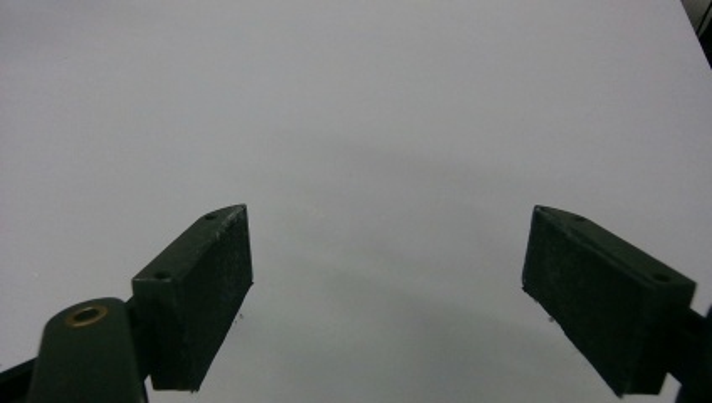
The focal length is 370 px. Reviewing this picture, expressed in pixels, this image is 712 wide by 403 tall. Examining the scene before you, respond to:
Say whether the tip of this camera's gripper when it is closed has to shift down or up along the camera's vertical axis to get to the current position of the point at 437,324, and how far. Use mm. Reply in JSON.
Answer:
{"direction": "down", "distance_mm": 36}

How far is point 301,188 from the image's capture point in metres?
0.157

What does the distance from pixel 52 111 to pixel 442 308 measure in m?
0.205

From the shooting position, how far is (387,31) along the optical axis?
233 millimetres

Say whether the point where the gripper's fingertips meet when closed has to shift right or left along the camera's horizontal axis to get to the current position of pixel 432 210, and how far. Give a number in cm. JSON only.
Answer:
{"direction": "right", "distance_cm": 2.3}

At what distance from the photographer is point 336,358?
0.386ft

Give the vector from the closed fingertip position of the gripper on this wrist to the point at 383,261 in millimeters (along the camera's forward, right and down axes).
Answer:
(27, 2, 16)

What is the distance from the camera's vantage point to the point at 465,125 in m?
0.185

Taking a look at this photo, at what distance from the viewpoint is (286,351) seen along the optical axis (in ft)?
0.388

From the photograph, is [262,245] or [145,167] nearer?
[262,245]

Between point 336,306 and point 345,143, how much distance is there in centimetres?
7.9

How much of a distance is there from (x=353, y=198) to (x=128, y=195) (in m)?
0.094

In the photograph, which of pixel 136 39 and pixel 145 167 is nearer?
pixel 145 167

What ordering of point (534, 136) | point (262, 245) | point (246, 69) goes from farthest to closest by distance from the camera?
1. point (246, 69)
2. point (534, 136)
3. point (262, 245)

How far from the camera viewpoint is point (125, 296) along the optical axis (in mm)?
123

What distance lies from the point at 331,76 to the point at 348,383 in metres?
0.156

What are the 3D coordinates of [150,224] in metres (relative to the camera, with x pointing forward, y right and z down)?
(0.144, -0.081, 0.009)

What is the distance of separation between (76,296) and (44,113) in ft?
0.357

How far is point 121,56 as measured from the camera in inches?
8.18

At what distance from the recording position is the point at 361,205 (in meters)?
0.153

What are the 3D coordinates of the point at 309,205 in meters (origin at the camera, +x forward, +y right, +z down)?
(0.152, -0.019, 0.002)

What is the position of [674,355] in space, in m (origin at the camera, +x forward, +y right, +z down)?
(0.063, 0.056, 0.027)

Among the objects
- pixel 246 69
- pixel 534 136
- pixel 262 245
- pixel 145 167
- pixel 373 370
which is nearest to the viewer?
pixel 373 370

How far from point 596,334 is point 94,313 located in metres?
0.094

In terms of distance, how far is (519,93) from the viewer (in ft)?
0.660

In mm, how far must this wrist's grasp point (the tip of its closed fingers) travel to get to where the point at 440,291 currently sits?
40

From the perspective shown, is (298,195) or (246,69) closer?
(298,195)
